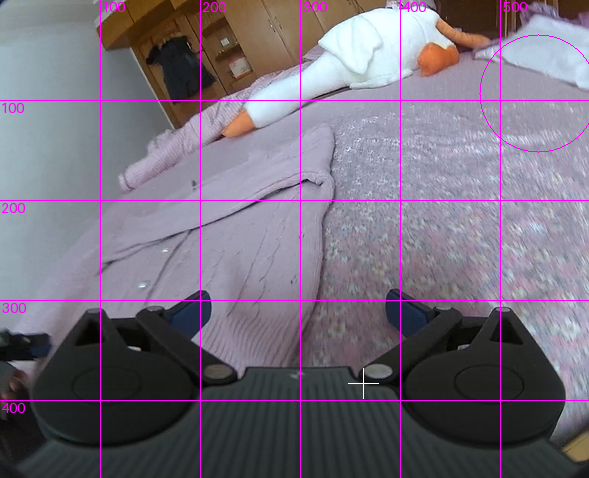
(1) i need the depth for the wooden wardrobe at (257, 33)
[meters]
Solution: 2.22
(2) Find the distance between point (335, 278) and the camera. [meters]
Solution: 0.18
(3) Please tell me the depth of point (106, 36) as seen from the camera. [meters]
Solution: 2.15
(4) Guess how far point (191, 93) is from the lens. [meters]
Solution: 2.94
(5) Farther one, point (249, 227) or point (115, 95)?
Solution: point (115, 95)
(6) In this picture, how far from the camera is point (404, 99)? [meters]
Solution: 0.47
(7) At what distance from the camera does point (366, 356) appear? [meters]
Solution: 0.13
